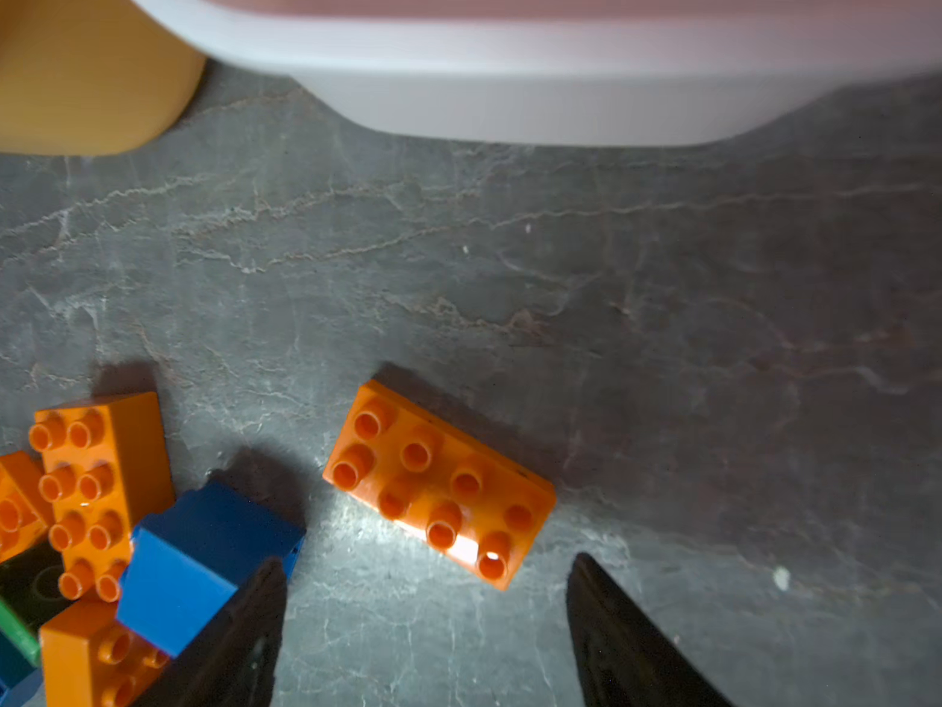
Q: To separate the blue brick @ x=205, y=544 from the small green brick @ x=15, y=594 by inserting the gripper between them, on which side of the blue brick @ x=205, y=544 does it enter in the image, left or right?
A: left
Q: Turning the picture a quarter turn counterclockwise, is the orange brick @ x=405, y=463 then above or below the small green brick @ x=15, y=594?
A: above
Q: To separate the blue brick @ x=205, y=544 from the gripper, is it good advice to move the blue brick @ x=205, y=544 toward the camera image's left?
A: yes
